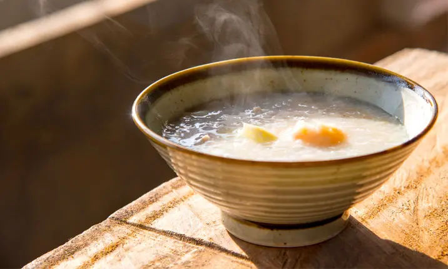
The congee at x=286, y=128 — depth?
46.1 cm.

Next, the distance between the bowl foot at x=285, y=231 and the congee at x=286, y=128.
7.3 cm.

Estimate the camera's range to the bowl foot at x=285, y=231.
41.1 cm.

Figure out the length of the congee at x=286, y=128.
13.7 cm.

